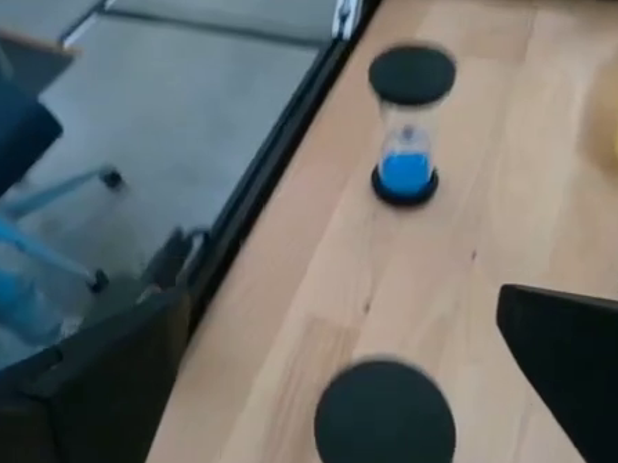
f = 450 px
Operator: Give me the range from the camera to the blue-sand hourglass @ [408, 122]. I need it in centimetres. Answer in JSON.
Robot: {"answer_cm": 26.7}
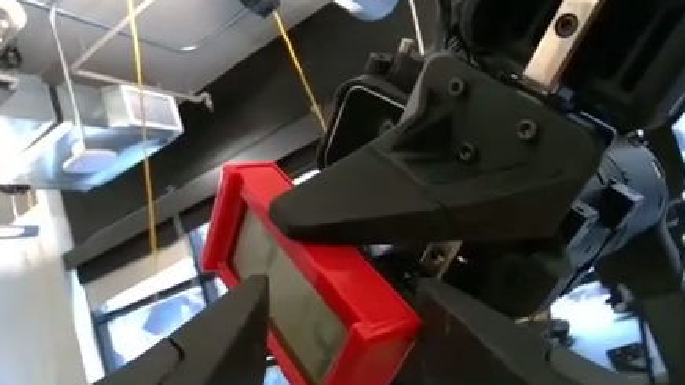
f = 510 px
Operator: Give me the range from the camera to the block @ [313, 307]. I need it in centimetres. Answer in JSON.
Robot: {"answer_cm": 11.2}
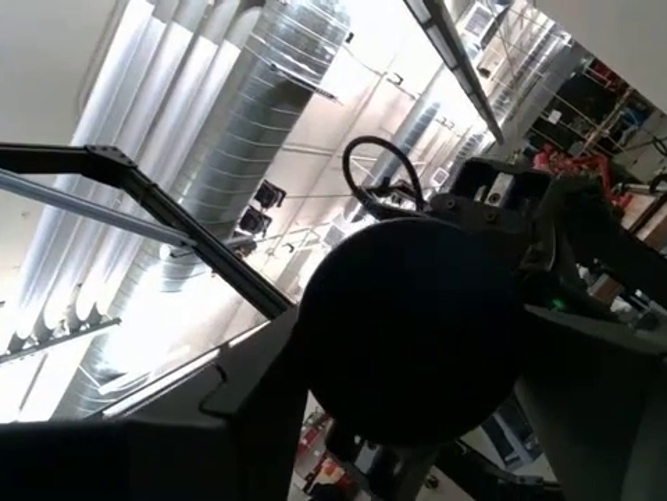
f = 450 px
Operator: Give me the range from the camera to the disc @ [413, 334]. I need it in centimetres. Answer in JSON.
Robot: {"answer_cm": 8.7}
